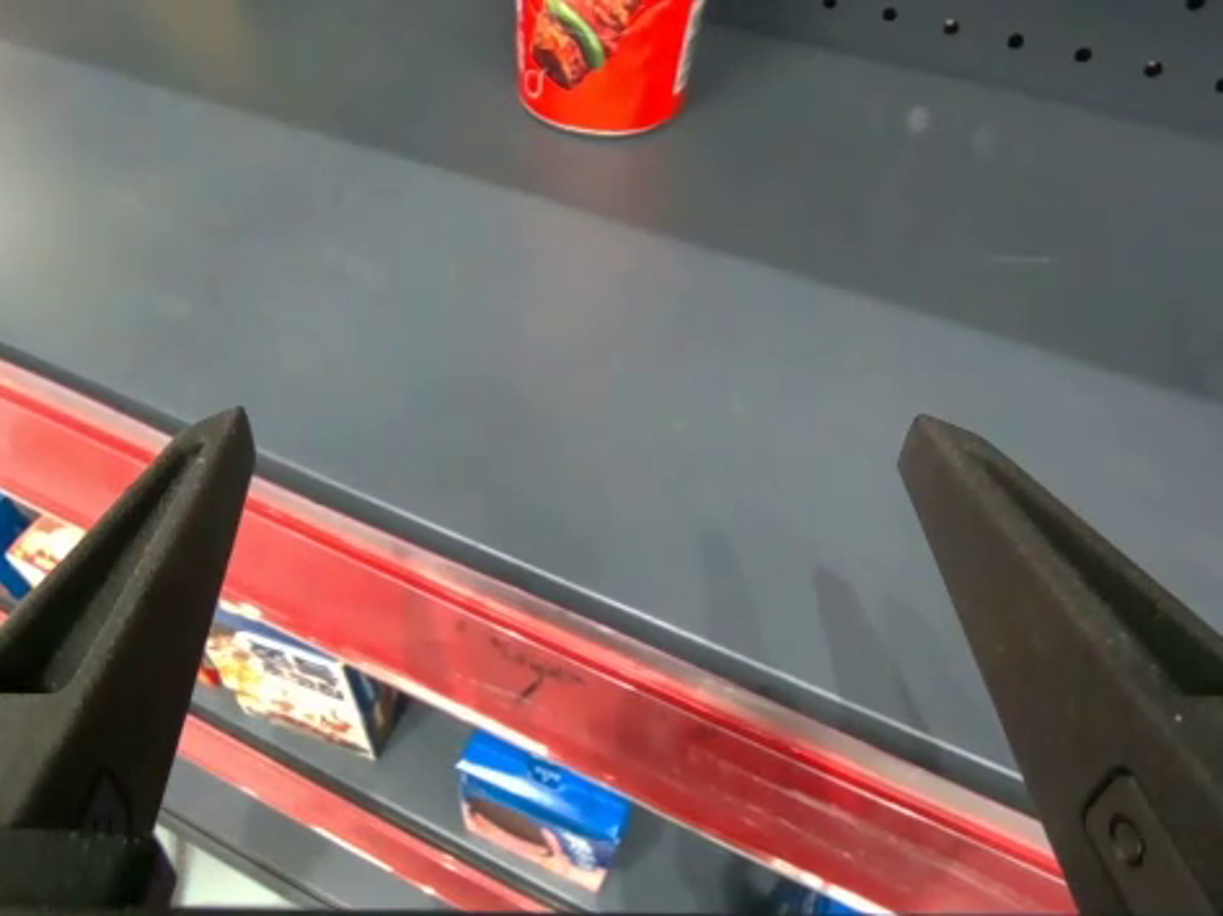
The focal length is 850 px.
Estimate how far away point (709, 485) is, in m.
0.205
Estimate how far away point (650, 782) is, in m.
0.194
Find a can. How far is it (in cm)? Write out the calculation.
Location: (606, 50)
Endpoints: (518, 67), (689, 67)
Span in pixels = 689 - 518 = 171 px
Real span: about 5.7 cm
Depth = focal length * real span / span in pixels = 850 * 5.7 / 171 = 28.3 cm
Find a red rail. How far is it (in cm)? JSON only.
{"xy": [720, 759], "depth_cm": 17.9}
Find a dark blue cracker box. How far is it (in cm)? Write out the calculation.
Location: (554, 816)
Endpoints: (459, 773), (615, 847)
Span in pixels = sqrt((615 - 459)^2 + (847 - 773)^2) = 173 px
Real span: about 8.4 cm
Depth = focal length * real span / span in pixels = 850 * 8.4 / 173 = 41.3 cm
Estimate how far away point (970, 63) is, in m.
0.342
